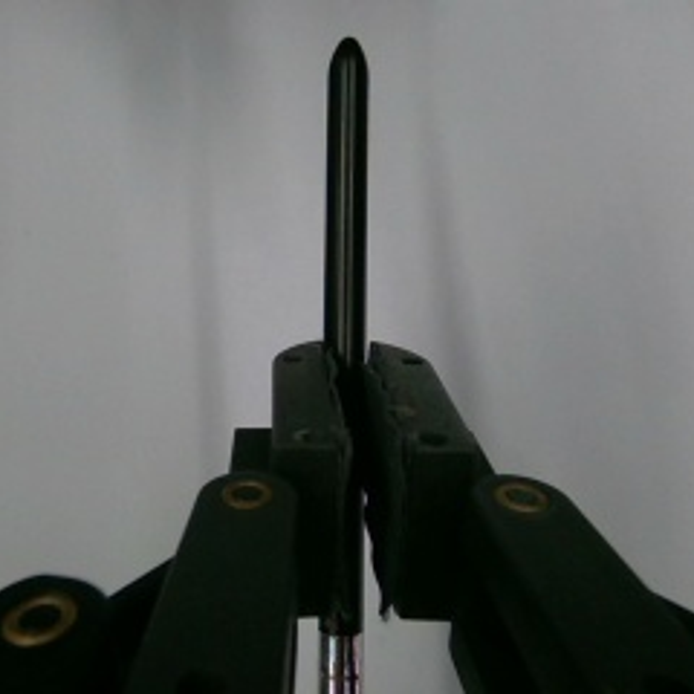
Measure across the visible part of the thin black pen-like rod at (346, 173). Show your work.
Real size ≈ 4.8 cm
Opposite edges: (343, 365), (349, 39)
Size in pixels = √((349 − 343)² + (365 − 39)²) = 326 px
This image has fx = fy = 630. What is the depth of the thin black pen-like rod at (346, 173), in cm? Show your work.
Depth = focal length × real size / size in pixels = 630 × 4.8 / 326 = 9.3 cm
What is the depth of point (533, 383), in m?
0.196
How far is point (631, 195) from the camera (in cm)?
20.8
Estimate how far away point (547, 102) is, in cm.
21.8
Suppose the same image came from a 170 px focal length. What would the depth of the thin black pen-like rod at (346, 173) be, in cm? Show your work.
Depth = focal length × real size / size in pixels = 170 × 4.8 / 326 = 2.5 cm
